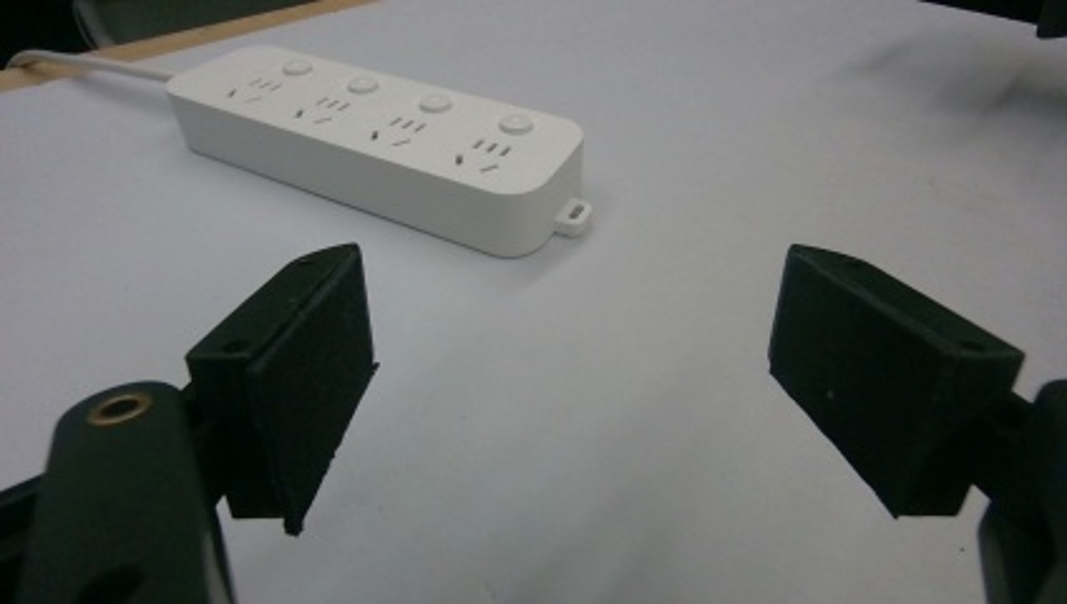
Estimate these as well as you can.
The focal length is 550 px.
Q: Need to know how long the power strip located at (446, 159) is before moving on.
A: 7.8 inches.
